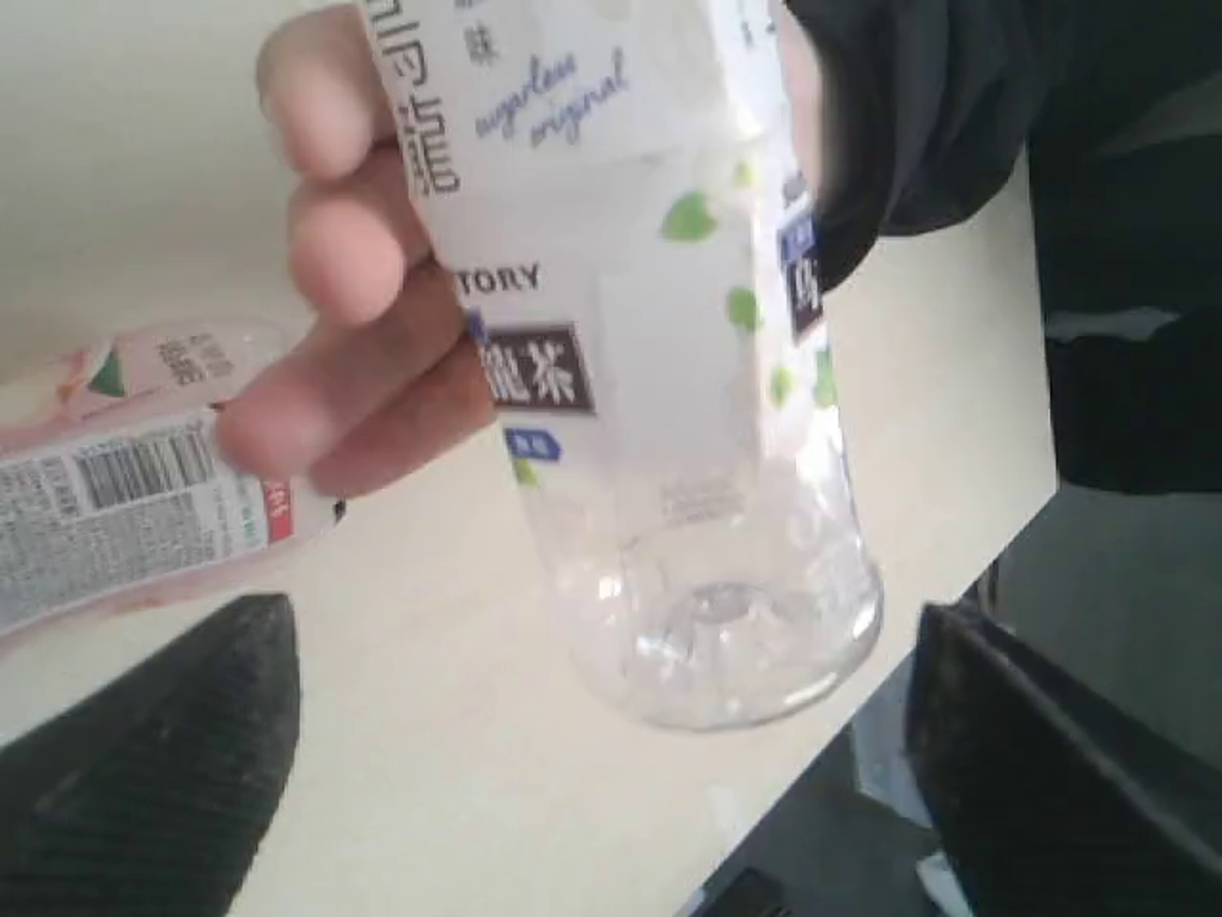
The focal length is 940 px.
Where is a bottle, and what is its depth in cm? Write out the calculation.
Position in the image: (125, 511)
Opposite edges: (106, 340), (176, 598)
Apparent size = sqrt((176 - 106)^2 + (598 - 340)^2) = 267 px
Physical size ≈ 6.0 cm
Depth = focal length * physical size / apparent size = 940 * 6.0 / 267 = 21.1 cm
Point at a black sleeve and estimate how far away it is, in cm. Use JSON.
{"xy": [969, 65], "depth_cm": 31.1}
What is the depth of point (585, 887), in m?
0.387
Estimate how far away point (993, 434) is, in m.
0.593
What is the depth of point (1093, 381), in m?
0.635
